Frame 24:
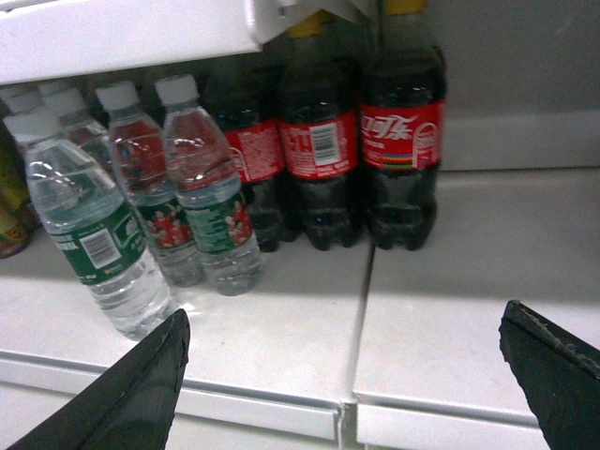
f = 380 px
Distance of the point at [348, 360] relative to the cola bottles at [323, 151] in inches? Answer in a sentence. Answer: From the cola bottles at [323, 151] to the point at [348, 360] it is 7.8 inches.
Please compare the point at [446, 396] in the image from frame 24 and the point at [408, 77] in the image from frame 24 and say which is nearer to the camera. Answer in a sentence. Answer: Out of the point at [446, 396] in the image from frame 24 and the point at [408, 77] in the image from frame 24, closest to the camera is the point at [446, 396] in the image from frame 24.
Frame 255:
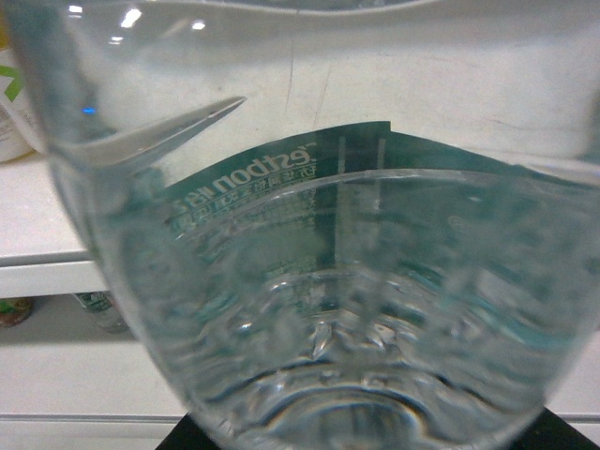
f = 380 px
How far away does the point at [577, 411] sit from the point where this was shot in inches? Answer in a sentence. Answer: The point at [577, 411] is at a depth of 15.7 inches.
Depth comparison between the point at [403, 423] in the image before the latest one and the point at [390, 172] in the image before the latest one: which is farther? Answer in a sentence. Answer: Of the point at [403, 423] in the image before the latest one and the point at [390, 172] in the image before the latest one, the more remote from the camera is the point at [390, 172] in the image before the latest one.
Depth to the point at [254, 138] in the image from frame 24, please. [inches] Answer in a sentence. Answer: Judging by eye, the point at [254, 138] in the image from frame 24 is 14.9 inches from the camera.
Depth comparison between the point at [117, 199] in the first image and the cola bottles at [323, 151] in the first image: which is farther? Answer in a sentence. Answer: Looking at the point at [117, 199] in the first image and the cola bottles at [323, 151] in the first image, the one further back is the cola bottles at [323, 151] in the first image.
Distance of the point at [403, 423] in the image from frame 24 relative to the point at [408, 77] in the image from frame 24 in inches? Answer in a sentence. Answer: The distance separating the point at [408, 77] in the image from frame 24 and the point at [403, 423] in the image from frame 24 is roughly 11.2 inches.
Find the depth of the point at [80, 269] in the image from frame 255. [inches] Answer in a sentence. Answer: The range from the camera to the point at [80, 269] in the image from frame 255 is 10.6 inches.
